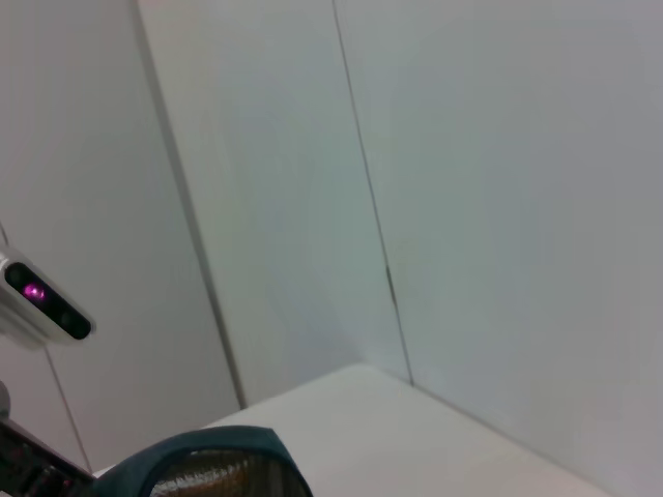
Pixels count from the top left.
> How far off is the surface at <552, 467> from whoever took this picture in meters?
approximately 0.571 m
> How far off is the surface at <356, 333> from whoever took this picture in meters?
approximately 0.801 m
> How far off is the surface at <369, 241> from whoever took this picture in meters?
approximately 0.693 m
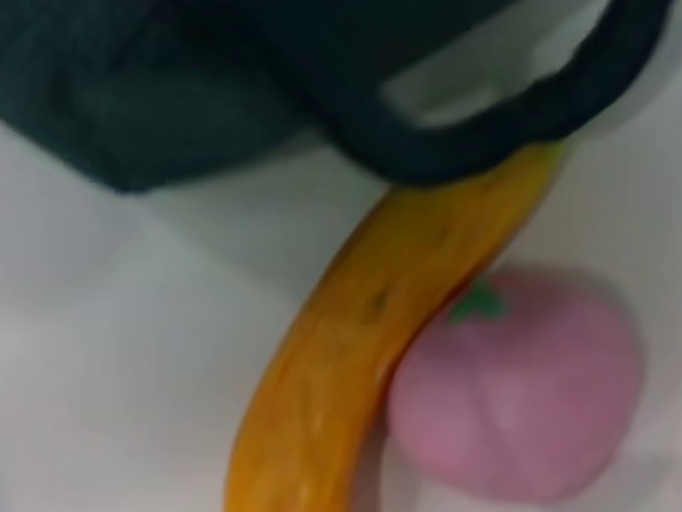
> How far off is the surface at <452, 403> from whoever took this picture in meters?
approximately 0.258 m
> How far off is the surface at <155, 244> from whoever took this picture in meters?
approximately 0.326 m
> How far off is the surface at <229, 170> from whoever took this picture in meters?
approximately 0.320 m
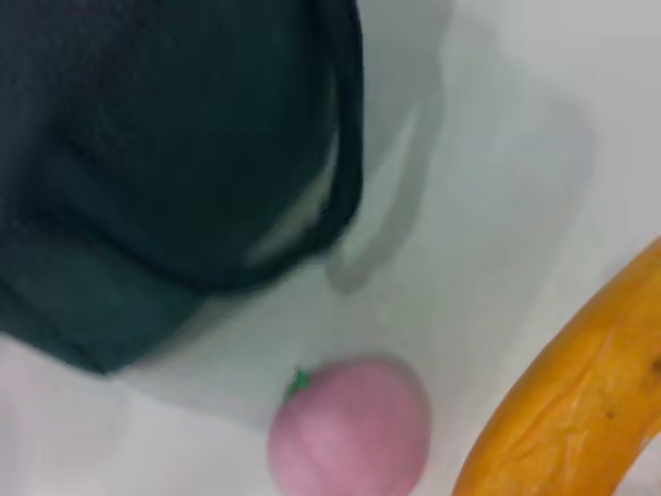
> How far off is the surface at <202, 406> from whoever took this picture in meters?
approximately 0.325 m
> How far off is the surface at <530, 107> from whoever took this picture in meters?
approximately 0.336 m
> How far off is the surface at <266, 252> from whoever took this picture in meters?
approximately 0.319 m
